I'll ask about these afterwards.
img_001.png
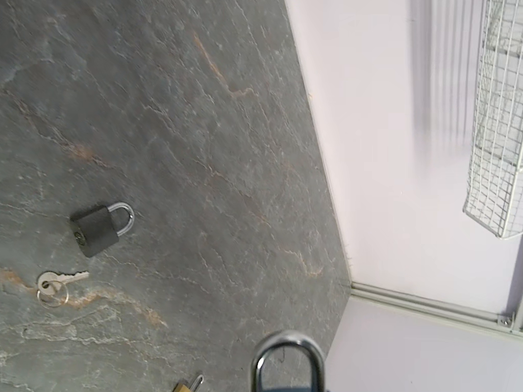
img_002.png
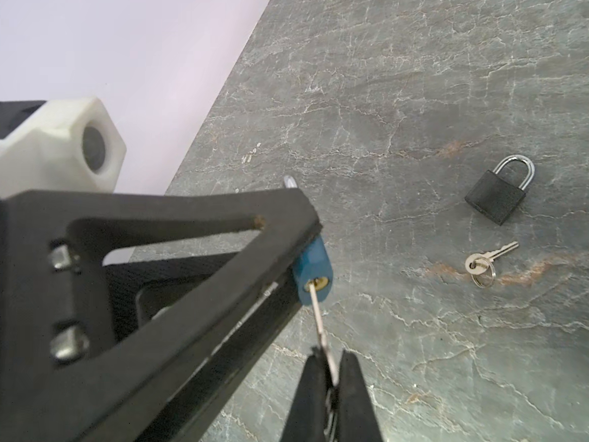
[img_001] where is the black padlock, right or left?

left

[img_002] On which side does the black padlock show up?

right

